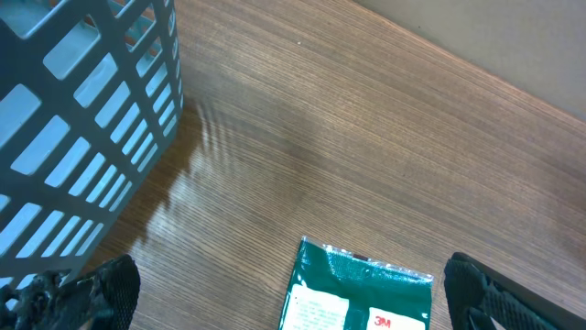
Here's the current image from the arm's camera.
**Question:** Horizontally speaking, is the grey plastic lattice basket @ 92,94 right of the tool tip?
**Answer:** no

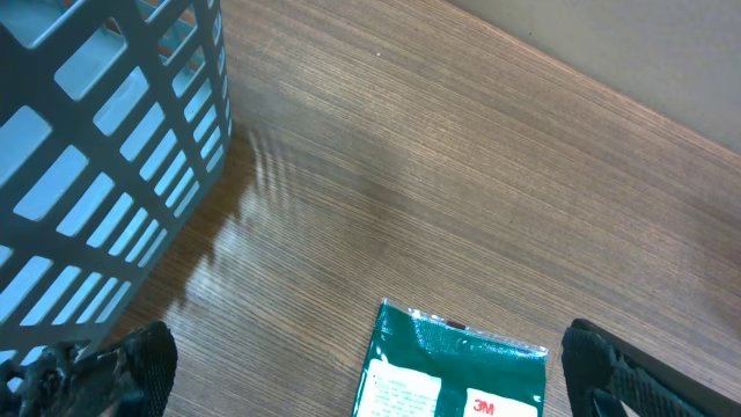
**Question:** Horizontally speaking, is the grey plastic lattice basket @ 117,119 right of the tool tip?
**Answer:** no

